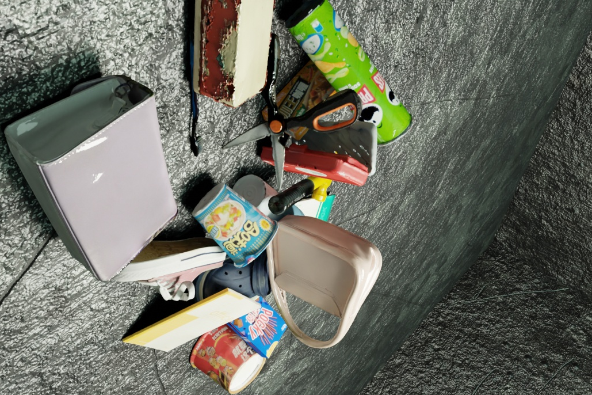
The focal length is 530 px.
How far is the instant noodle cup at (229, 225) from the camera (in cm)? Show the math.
Opposite edges: (205, 194), (262, 252)
Actual size parallel to the image plane ≈ 12.6 cm
Apparent size = √((262 − 205)² + (252 − 194)²) = 81 px
Distance from the camera = focal length × actual size / apparent size = 530 × 12.6 / 81 = 82.4 cm
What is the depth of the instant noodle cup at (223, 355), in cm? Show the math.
Opposite edges: (199, 337), (251, 382)
Actual size parallel to the image plane ≈ 14.6 cm
Apparent size = √((251 − 199)² + (382 − 337)²) = 69 px
Distance from the camera = focal length × actual size / apparent size = 530 × 14.6 / 69 = 112.1 cm
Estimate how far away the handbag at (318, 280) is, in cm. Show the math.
Opposite edges: (351, 232), (300, 341)
Actual size parallel to the image plane ≈ 21.0 cm
Apparent size = √((351 − 300)² + (341 − 232)²) = 120 px
Distance from the camera = focal length × actual size / apparent size = 530 × 21.0 / 120 = 92.8 cm
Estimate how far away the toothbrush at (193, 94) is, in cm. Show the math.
Opposite edges: (189, 41), (197, 156)
Actual size parallel to the image plane ≈ 15.3 cm
Apparent size = √((197 − 189)² + (156 − 41)²) = 115 px
Distance from the camera = focal length × actual size / apparent size = 530 × 15.3 / 115 = 70.5 cm
